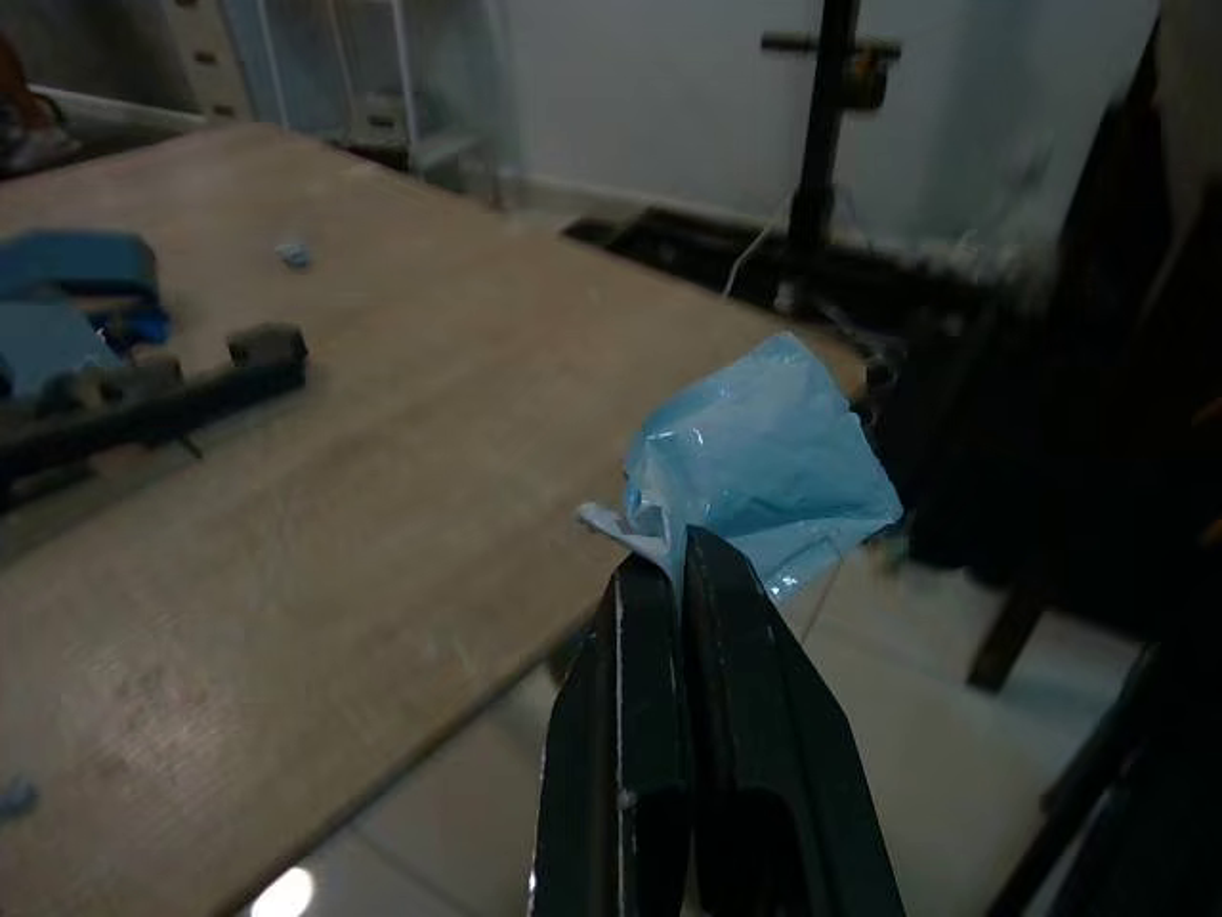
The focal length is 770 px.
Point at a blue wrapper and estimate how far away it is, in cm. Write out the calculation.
Position in the image: (764, 469)
Edge pixels: (671, 398), (806, 585)
Apparent span = sqrt((806 - 671)**2 + (585 - 398)**2) = 231 px
Actual span ~ 3.8 cm
Depth = focal length * actual span / apparent span = 770 * 3.8 / 231 = 12.7 cm
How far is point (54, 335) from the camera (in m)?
0.346
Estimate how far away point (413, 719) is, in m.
0.219
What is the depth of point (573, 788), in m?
0.067
